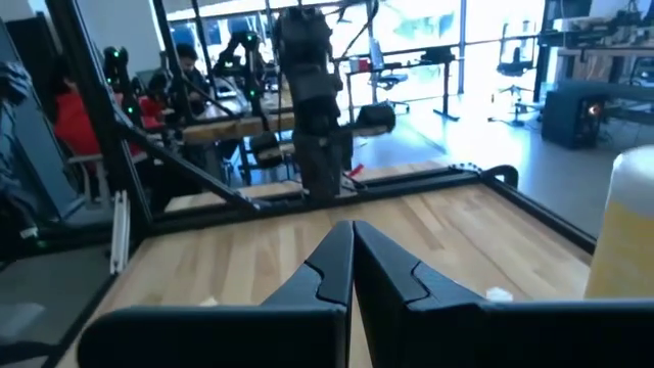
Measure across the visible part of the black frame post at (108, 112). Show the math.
Real size: about 5.1 cm
Edges: (90, 119), (119, 108)
Size in the image = sqrt((119 - 90)^2 + (119 - 108)^2) = 31 px
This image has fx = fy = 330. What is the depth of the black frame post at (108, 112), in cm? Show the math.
Distance = focal length * real size / size in the image = 330 * 5.1 / 31 = 54.3 cm
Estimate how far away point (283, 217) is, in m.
0.68
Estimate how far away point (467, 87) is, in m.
4.60
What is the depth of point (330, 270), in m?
0.07
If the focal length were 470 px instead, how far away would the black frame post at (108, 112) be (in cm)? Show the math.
Distance = focal length * real size / size in the image = 470 * 5.1 / 31 = 77.3 cm
